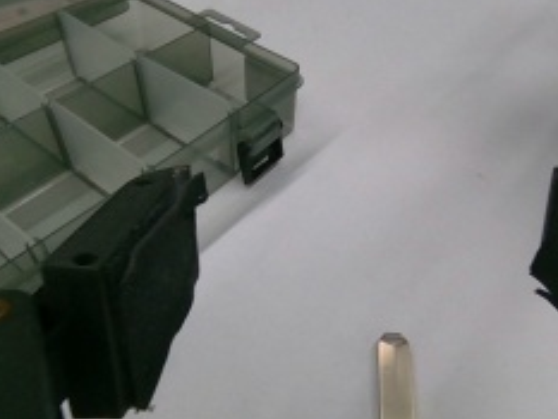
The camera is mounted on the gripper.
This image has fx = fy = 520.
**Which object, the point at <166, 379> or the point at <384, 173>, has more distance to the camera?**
point at <384, 173>

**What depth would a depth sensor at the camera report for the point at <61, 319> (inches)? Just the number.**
2.8

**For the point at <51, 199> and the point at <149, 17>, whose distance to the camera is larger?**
point at <149, 17>

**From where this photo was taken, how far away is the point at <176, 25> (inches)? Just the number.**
11.8

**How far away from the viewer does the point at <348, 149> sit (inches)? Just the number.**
11.0

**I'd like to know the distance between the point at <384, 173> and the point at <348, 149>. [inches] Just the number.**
1.0

